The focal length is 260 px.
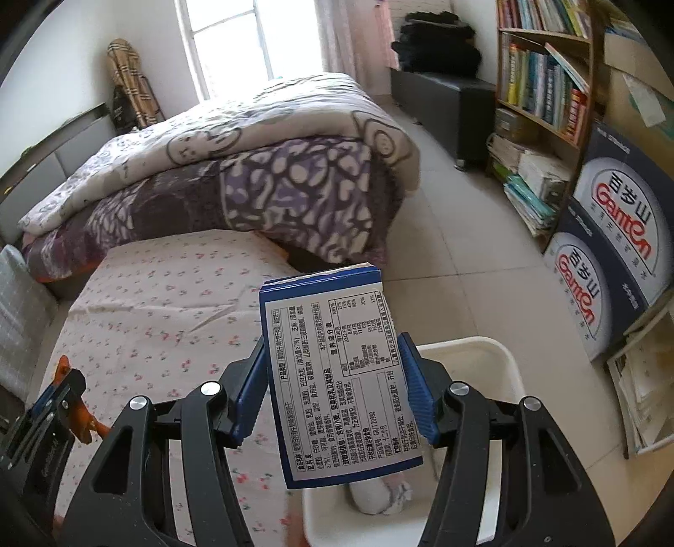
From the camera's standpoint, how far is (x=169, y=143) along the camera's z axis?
0.449 meters

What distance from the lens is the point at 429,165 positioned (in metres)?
1.024

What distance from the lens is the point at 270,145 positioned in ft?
1.406

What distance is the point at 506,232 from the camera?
2.288ft

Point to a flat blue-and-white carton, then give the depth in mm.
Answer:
[337, 378], 95 mm

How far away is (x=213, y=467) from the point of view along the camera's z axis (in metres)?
0.043

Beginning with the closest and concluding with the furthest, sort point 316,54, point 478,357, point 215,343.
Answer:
point 478,357 → point 215,343 → point 316,54

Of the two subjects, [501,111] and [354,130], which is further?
[501,111]

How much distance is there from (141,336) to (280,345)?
32.9 centimetres

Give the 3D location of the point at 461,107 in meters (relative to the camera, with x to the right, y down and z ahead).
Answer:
(0.463, -0.625, 0.734)

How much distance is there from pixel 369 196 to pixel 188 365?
38.2cm

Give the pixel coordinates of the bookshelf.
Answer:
(543, 80)

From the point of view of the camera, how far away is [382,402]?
0.090 metres

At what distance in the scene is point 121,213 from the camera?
1.471 ft

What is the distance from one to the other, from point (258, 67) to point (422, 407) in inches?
103.61

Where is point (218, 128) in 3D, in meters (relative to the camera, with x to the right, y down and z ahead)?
(-0.255, -0.317, 0.452)

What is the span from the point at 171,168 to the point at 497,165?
1087 mm

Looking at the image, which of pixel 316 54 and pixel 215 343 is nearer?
pixel 215 343

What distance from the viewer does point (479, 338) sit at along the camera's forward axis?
240mm
